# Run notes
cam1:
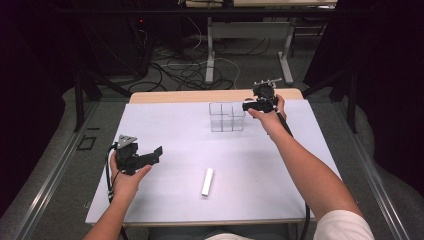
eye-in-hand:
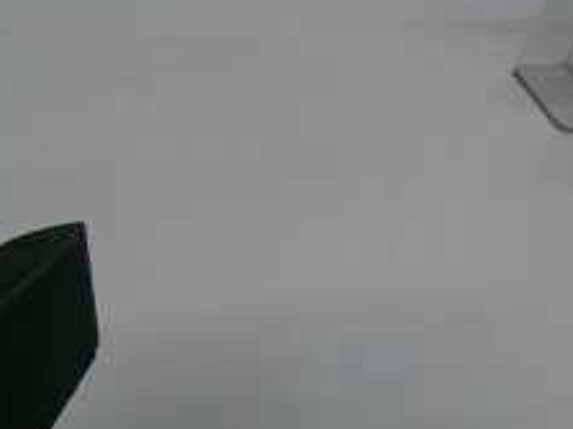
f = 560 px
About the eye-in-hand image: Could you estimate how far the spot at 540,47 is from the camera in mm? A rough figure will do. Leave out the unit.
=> 319
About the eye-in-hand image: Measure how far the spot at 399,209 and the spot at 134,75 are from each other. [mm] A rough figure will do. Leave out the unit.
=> 145
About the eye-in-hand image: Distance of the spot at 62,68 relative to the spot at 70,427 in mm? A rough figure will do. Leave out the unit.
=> 177
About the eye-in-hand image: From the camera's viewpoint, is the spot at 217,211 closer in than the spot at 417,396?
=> Nope.
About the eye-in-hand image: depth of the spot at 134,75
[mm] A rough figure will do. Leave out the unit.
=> 281
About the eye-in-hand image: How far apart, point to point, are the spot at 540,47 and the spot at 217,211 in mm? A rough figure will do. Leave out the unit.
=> 217
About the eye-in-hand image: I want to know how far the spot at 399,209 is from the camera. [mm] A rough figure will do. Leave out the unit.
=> 250
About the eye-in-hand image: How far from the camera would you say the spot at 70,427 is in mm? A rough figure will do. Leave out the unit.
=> 170
